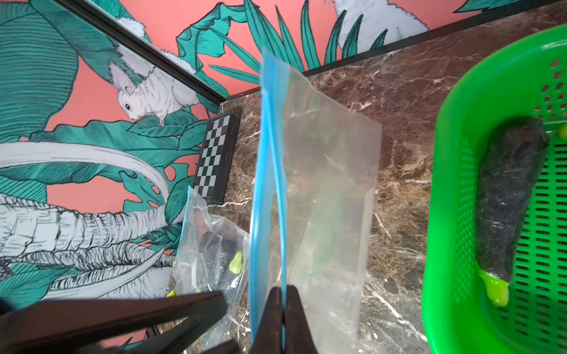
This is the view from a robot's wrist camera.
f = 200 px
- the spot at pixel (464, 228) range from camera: 17 cm
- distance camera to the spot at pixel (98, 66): 50 cm
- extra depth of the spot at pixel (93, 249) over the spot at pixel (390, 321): 28 cm
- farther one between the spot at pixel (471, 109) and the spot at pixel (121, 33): the spot at pixel (121, 33)
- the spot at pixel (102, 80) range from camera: 51 cm
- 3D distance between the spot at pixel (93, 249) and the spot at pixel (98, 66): 44 cm
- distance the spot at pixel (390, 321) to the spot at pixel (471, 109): 23 cm
